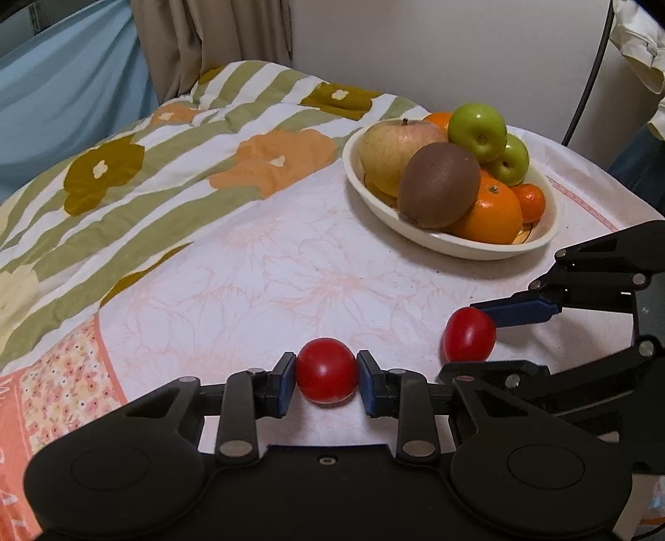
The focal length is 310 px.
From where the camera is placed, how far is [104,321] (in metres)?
0.188

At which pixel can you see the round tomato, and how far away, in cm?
(326, 375), 13.6 cm

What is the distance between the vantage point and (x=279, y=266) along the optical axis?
0.695 ft

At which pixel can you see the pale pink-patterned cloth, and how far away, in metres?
[290, 266], 0.211 metres

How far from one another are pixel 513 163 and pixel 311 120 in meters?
0.569

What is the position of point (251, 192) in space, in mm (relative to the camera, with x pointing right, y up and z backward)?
(-140, 180, -540)

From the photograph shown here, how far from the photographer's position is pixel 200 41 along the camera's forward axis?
738mm

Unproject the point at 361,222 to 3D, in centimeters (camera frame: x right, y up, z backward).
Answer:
(2.6, 5.2, -23.5)

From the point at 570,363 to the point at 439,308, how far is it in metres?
0.107

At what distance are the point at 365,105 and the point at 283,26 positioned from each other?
0.733 metres

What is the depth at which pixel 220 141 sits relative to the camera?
620 millimetres

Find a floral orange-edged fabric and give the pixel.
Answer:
(62, 387)

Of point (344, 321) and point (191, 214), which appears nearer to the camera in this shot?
point (344, 321)

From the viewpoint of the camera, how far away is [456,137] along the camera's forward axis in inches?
8.08

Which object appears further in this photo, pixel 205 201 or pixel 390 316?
pixel 205 201

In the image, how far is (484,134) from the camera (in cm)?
19.3

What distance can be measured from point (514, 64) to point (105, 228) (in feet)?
3.611

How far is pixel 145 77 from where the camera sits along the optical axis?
87.0 cm

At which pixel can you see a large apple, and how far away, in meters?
(396, 150), 0.198 meters

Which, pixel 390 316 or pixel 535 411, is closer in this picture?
pixel 535 411

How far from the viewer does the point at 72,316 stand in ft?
1.354
